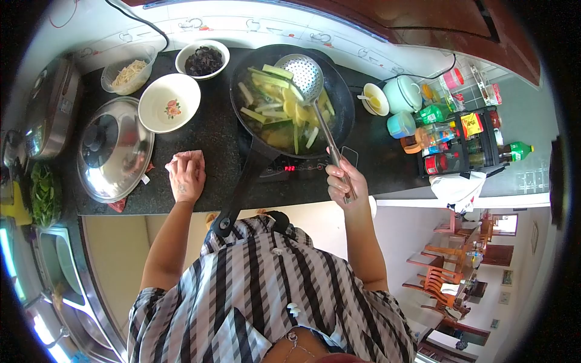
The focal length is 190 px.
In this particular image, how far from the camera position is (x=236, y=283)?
192 mm

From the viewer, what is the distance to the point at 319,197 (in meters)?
0.59

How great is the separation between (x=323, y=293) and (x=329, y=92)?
0.55m

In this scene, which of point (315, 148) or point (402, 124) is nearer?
point (315, 148)

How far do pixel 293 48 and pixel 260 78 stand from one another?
15.1 centimetres

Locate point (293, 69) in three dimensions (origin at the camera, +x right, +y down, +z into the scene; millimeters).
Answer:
(38, -322, 454)

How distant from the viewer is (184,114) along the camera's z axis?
1.566ft

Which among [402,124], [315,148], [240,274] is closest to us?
[240,274]

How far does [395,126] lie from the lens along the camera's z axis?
68.3cm

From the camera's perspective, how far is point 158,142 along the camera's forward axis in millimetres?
454

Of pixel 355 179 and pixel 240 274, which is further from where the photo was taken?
pixel 355 179

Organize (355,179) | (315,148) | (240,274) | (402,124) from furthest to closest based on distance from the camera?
(402,124) > (315,148) > (355,179) > (240,274)

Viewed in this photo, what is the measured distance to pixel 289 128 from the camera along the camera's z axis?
475 millimetres

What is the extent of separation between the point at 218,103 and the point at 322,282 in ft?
1.77

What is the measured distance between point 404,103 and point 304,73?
56.1cm

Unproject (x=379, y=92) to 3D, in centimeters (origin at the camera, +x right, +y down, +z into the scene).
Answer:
(45.0, -41.0, 67.9)

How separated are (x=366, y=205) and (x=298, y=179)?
0.866 feet

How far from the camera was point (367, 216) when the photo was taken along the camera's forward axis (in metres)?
0.36

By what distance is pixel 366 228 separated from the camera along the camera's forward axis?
1.155ft

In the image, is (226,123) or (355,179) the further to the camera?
(226,123)

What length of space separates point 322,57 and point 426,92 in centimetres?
72.0

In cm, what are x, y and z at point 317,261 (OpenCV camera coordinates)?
(5.4, 11.2, 24.7)

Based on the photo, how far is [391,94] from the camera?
67.8 centimetres
